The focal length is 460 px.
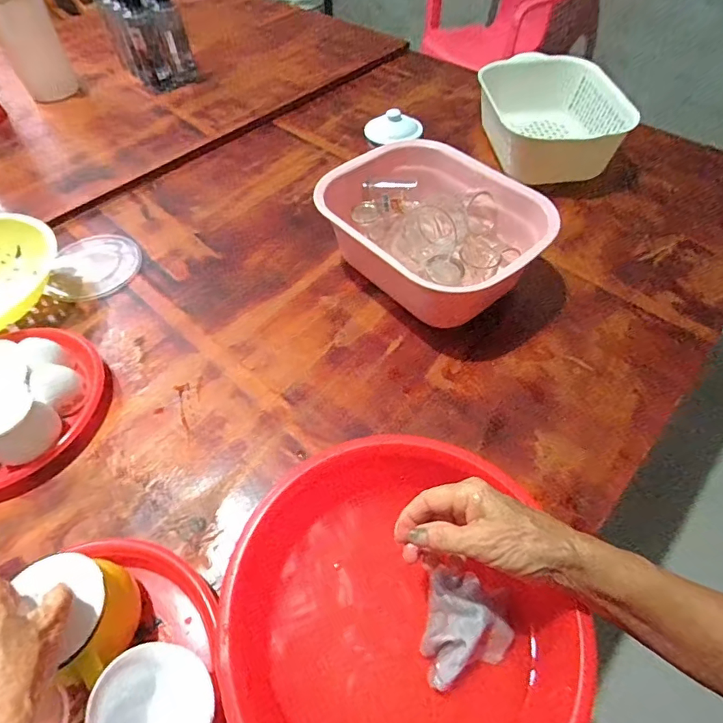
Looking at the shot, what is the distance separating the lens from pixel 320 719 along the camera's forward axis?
0.36 metres

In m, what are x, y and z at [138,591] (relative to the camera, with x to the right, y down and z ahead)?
(-0.212, 0.218, 0.437)

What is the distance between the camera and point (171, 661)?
0.35 meters

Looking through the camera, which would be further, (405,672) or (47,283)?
(47,283)

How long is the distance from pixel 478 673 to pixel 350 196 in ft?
1.89

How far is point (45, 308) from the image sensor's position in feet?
2.20

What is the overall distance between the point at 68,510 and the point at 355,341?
37.9 cm

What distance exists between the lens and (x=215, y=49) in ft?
3.73

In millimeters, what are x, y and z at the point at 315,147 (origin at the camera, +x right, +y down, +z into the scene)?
(-89, -417, 895)

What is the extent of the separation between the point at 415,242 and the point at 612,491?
0.37 meters

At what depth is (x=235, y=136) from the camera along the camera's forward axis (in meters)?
0.93

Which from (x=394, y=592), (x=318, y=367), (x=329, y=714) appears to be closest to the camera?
(x=329, y=714)

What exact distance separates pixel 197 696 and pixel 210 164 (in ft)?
2.71

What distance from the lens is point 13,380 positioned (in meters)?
0.53

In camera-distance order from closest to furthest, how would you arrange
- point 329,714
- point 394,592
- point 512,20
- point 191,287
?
point 329,714
point 394,592
point 191,287
point 512,20

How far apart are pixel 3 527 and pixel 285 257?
48.1 centimetres

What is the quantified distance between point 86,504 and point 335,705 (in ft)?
1.08

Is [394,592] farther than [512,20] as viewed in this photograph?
No

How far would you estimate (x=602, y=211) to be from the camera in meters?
0.71

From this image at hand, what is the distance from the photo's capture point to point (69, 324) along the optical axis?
65.9 centimetres

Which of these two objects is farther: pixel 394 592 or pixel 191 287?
pixel 191 287

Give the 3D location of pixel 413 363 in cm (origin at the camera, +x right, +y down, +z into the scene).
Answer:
(6.7, 0.2, 58.7)

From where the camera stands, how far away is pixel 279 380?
0.58 m
